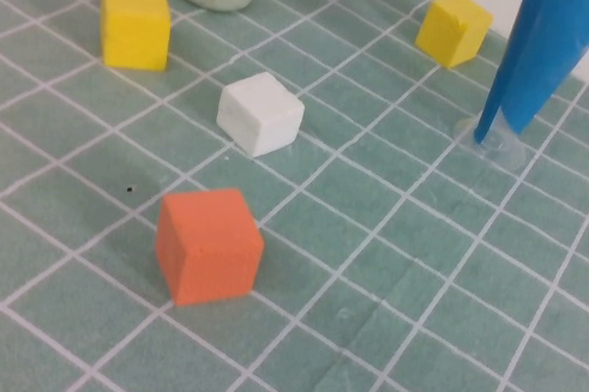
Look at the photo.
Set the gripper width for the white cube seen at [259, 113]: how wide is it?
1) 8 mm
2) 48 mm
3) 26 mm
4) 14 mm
2
